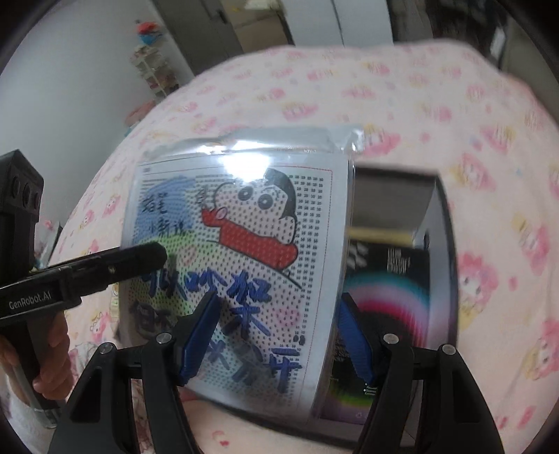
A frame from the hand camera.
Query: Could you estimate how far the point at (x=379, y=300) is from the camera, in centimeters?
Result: 17.6
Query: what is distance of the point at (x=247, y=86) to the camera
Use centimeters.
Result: 60.0
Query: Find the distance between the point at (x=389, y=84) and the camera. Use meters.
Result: 0.407
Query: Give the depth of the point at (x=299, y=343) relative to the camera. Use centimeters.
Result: 10.0
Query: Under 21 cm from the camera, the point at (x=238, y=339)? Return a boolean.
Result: True
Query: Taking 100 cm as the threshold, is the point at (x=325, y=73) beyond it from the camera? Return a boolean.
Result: False
